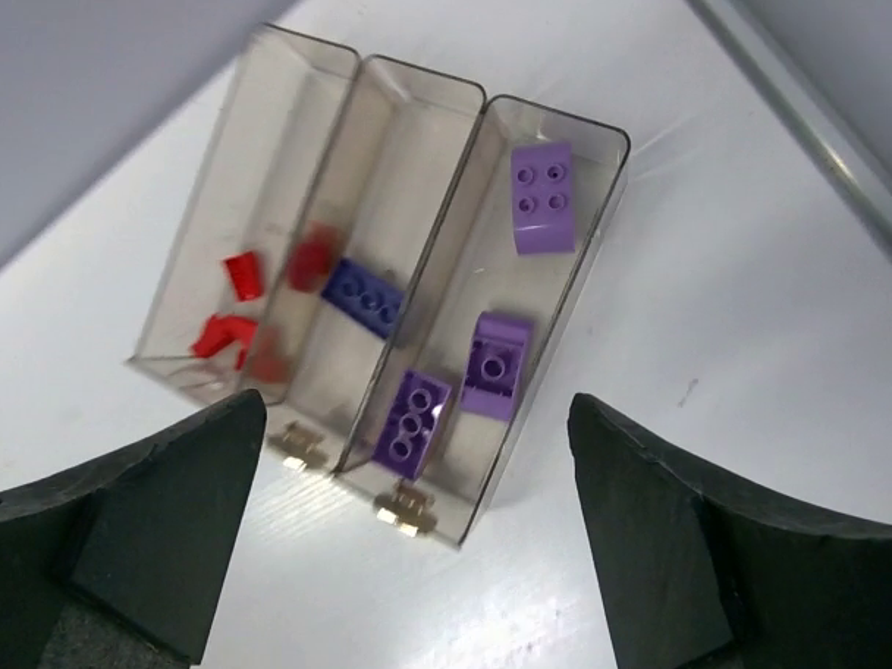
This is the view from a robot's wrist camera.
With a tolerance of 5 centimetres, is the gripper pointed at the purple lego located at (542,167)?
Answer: Nope
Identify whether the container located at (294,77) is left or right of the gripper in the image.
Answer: Left
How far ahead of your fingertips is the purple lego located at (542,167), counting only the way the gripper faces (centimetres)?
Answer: 18.6 centimetres
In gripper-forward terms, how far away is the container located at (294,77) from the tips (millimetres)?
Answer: 297 millimetres
